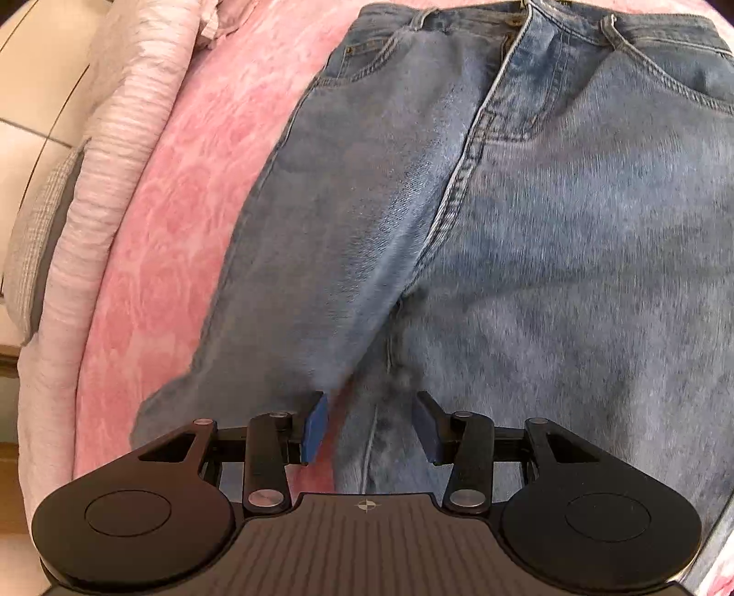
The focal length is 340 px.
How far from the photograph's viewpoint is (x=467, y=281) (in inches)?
7.15

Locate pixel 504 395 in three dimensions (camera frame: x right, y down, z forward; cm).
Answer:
(7.1, 3.9, 16.5)

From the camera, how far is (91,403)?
0.44m

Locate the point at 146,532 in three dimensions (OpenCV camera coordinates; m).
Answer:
(-0.038, 0.037, 0.042)

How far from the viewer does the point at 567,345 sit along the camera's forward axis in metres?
0.15

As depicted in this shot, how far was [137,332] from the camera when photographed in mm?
377

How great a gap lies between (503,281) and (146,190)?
1.714 ft

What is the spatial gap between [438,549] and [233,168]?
15.05 inches

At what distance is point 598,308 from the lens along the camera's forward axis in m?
0.14

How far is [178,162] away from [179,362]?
28.2cm

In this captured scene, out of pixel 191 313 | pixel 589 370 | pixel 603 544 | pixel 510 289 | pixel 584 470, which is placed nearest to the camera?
pixel 603 544

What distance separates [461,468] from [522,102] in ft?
0.67

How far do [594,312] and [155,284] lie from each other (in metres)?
0.44

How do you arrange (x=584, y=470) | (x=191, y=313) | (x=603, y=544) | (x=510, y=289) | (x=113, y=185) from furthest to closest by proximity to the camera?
(x=113, y=185)
(x=191, y=313)
(x=510, y=289)
(x=584, y=470)
(x=603, y=544)

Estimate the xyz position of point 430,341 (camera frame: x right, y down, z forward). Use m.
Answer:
(0.034, 0.011, 0.185)

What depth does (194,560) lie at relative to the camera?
0.04 meters

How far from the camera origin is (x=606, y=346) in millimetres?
139

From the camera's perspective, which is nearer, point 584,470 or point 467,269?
point 584,470

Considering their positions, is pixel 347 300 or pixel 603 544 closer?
pixel 603 544

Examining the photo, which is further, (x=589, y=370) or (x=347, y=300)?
(x=347, y=300)

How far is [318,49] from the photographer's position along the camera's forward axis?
0.30m

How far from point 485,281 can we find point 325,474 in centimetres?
15.9

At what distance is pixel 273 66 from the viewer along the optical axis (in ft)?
1.10
